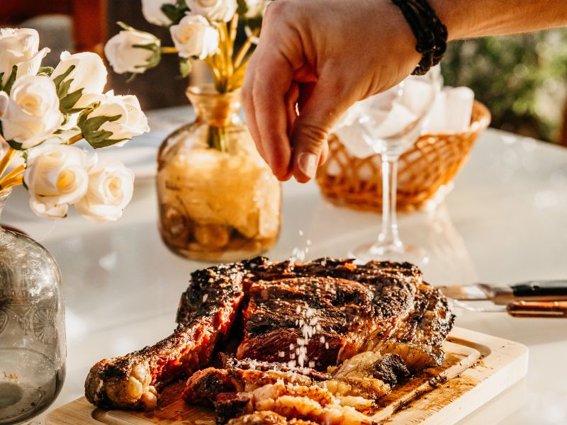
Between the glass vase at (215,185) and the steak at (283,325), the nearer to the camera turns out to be the steak.
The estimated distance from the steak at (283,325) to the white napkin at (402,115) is 335 millimetres.
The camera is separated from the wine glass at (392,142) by 1226 millimetres.
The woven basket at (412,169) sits 1330 millimetres from the camera.
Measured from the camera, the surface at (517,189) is 1444 millimetres away.
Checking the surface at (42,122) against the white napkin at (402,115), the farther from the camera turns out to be the white napkin at (402,115).
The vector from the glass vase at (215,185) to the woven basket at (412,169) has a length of 260 millimetres.
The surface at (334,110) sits 971 millimetres from the camera.
